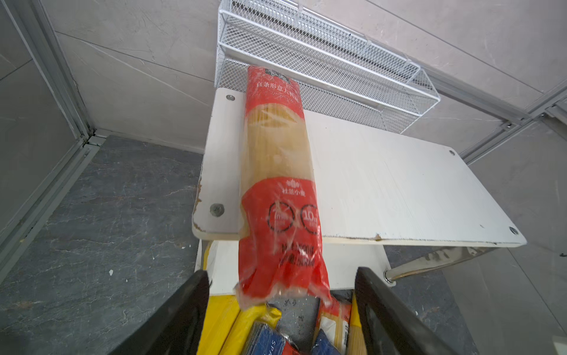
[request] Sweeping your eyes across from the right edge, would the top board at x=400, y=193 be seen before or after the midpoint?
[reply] Before.
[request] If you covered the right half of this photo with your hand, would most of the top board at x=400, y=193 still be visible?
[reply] No.
